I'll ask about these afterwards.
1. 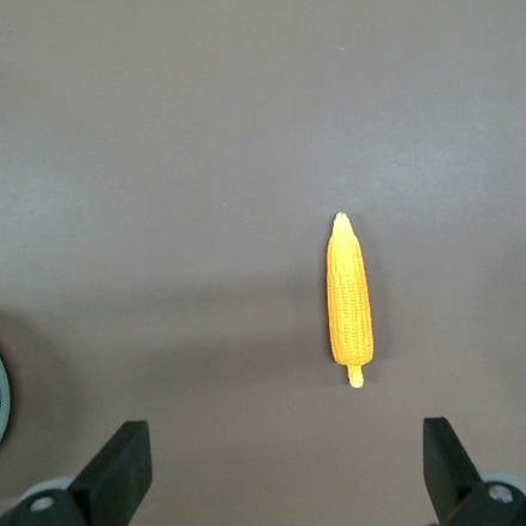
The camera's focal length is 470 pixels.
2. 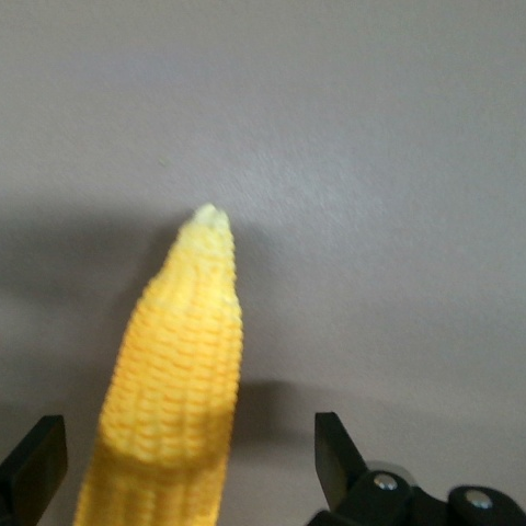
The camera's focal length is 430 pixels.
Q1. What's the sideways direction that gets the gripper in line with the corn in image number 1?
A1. right

